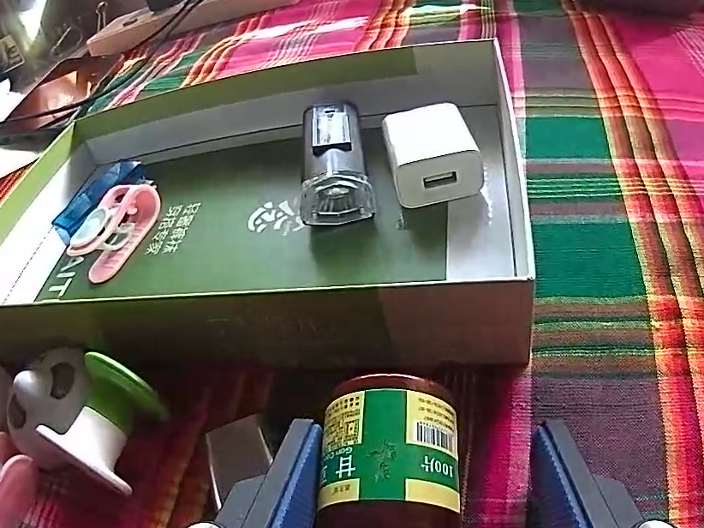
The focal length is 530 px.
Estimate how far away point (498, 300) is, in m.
0.125
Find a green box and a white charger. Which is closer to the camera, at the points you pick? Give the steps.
Green box: pixel (433, 285), depth: about 12.2 cm
White charger: pixel (433, 153), depth: about 18.0 cm
Compare the depths: 12.2 < 18.0
Closer to the camera: green box
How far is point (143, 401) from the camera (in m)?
0.131
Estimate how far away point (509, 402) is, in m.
0.139
